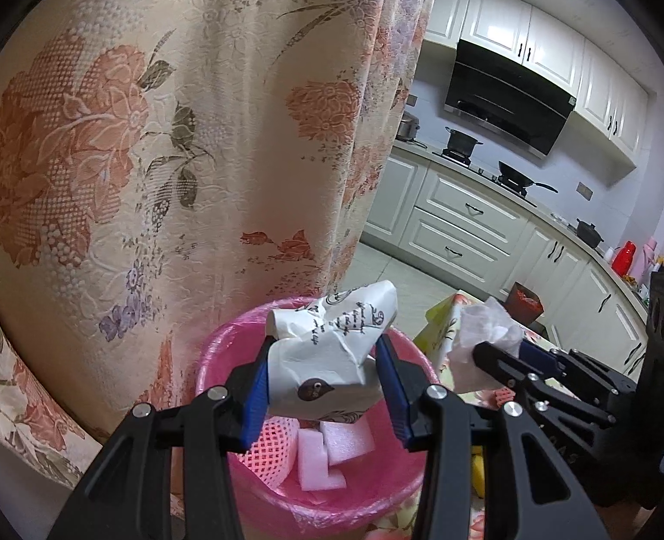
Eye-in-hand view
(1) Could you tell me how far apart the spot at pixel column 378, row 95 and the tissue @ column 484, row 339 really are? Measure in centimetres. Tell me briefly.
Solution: About 36.3 cm.
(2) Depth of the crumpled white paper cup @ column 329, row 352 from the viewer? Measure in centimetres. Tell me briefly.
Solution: About 10.3 cm from the camera.
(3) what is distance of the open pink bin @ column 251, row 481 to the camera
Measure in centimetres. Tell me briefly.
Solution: 13.3 cm or so.
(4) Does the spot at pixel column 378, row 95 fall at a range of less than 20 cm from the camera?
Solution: No
